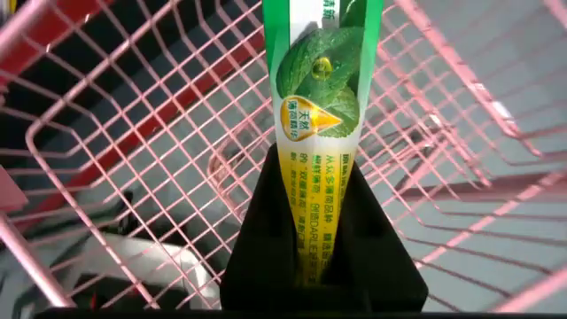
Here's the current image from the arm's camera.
Query: camera to point 560,189 distance pls
Result: Looks like 290 millimeters.
